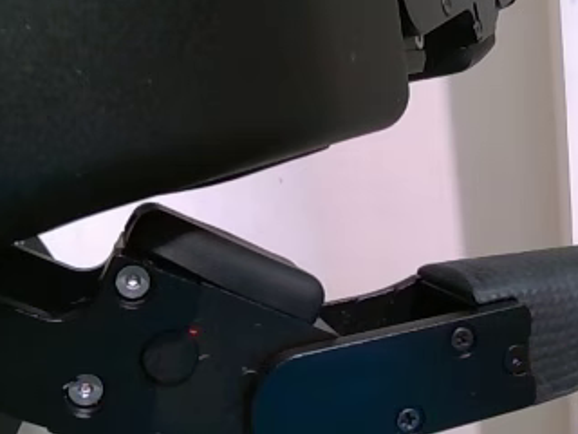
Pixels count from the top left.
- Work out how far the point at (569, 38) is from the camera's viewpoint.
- 54.5 centimeters.
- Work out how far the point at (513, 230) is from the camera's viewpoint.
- 59.6 centimeters.
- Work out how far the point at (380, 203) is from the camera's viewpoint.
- 60.3 centimeters.
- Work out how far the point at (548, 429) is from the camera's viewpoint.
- 58.4 centimeters.
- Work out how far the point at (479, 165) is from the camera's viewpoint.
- 59.1 centimeters.
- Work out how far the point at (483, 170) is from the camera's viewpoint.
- 59.2 centimeters.
